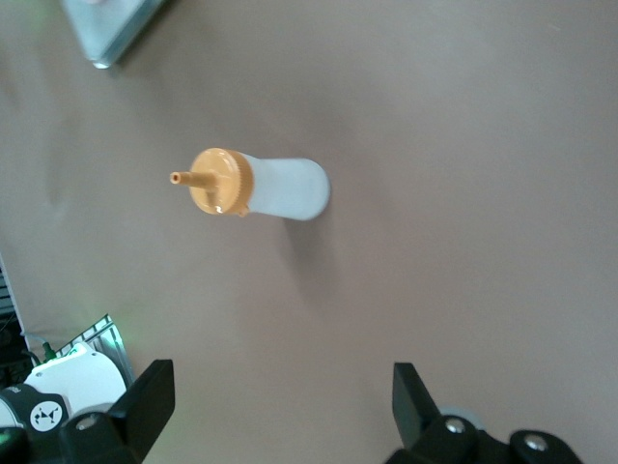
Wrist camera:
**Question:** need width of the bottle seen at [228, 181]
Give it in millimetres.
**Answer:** Just about 47 mm.

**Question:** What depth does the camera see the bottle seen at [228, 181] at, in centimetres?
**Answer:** The depth is 28.9 cm.

